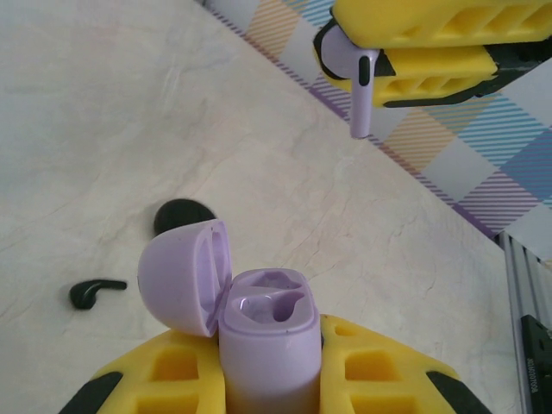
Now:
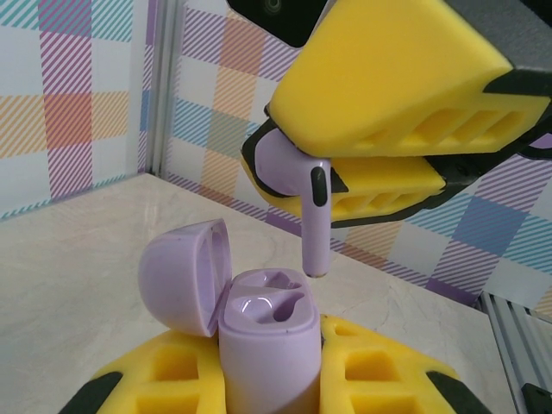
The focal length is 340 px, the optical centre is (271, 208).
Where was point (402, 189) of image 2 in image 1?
moved
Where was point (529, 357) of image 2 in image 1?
[531, 297]
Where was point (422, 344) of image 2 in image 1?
[442, 254]
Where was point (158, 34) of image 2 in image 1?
out of view
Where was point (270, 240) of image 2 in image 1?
[313, 111]
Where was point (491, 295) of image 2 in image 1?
[510, 237]
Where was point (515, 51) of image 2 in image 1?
out of view
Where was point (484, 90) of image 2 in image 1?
moved
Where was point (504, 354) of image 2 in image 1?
[512, 288]
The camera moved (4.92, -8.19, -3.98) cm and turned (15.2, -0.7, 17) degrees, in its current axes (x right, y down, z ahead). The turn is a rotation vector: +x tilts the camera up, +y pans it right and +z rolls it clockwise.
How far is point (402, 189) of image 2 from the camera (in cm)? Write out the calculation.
Match in image 1: it moved, so can't triangulate
Estimated depth ≈ 9.7 cm
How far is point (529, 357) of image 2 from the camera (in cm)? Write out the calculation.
Match in image 1: (531, 297)
Lens distortion: small
With the camera's turn undone = (531, 297) rotated by (-15.2, 0.7, -17) degrees = (589, 310)
Disparity in x = 589 - 529 = 60 px
Pixels from centre = 589 - 271 = 318 px
Depth = (focal length × move right - pixels from centre × move ahead) / disparity = (340 × 4.92 - 318 × (-3.98)) / 60 = (1672.8 - (-1265.64)) / 60 = 2938.44 / 60 = 49.0 cm
